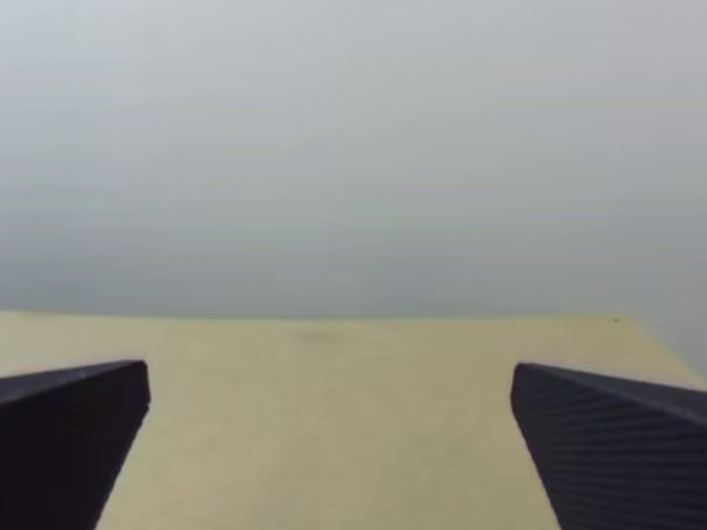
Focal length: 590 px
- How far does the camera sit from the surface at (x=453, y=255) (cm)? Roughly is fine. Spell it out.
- Sixty-eight centimetres.
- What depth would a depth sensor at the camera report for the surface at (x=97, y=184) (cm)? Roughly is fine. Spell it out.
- Sixty-six centimetres.
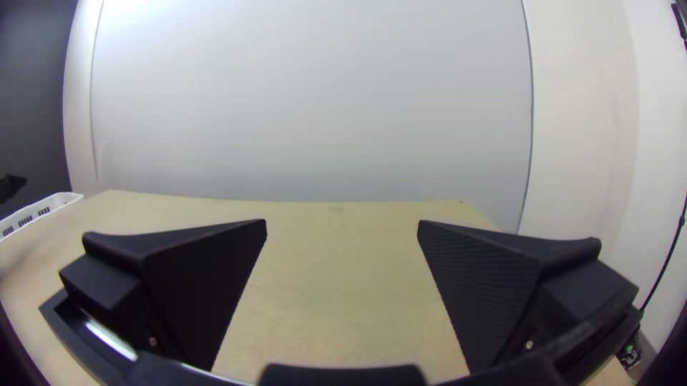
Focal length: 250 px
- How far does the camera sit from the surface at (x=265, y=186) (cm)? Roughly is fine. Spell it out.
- Seventy centimetres.
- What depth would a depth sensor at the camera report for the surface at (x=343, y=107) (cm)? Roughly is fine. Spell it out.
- Sixty-four centimetres.
